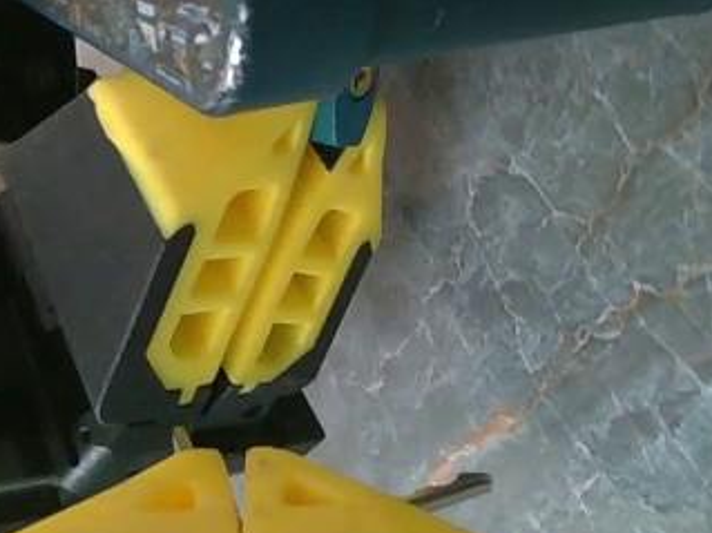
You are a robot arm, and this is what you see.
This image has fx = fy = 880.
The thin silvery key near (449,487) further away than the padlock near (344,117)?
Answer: yes
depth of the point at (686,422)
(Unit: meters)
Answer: 0.148 meters
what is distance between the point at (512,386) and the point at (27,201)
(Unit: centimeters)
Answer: 10.4 centimeters
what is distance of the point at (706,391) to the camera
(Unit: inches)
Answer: 5.6 inches
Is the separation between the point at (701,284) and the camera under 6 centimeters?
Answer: no
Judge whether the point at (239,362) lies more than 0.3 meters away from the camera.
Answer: no
